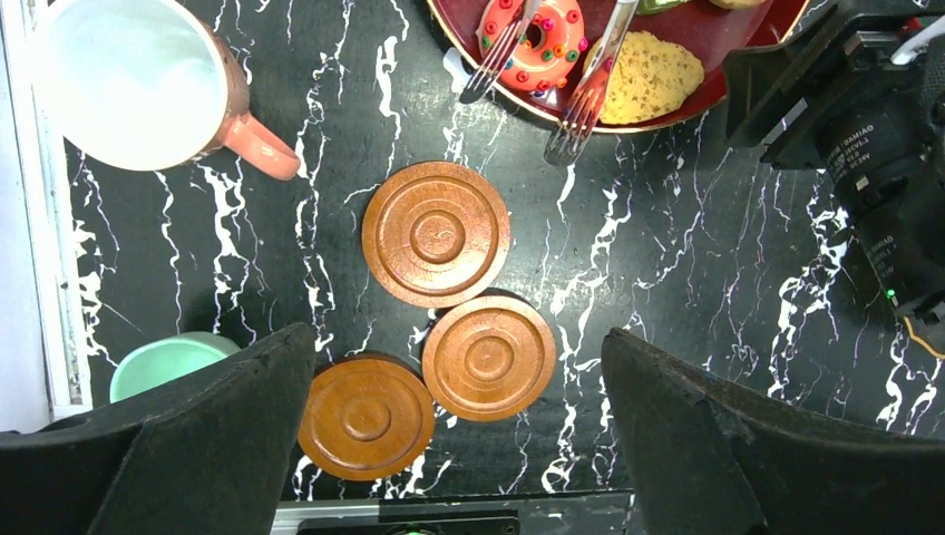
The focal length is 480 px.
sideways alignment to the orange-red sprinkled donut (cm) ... right 5.4
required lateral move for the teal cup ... left
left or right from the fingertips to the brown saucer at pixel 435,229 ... left
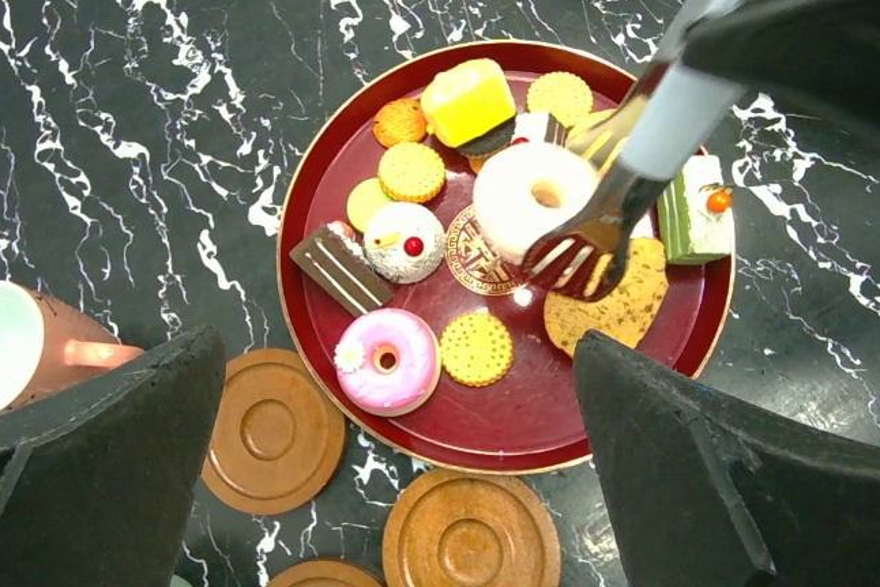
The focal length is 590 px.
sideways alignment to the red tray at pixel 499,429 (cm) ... right 6.3
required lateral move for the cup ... left
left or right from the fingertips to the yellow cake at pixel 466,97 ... right
